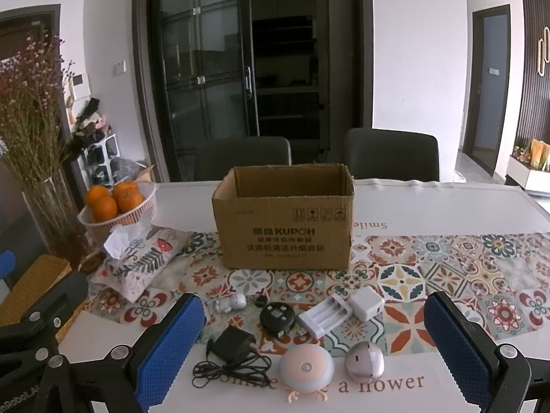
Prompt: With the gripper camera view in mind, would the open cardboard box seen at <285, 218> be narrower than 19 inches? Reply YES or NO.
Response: YES

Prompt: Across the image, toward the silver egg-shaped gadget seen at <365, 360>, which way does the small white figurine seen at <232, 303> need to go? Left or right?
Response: right

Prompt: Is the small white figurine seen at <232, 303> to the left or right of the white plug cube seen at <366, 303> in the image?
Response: left

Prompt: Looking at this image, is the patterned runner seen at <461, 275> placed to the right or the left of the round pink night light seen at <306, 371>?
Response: right

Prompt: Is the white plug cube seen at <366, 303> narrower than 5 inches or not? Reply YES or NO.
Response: YES

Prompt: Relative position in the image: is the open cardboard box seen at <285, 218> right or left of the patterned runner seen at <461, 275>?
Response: left

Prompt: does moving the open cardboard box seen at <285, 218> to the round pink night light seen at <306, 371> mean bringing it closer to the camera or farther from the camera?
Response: closer

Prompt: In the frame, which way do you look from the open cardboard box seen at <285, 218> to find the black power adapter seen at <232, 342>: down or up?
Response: down

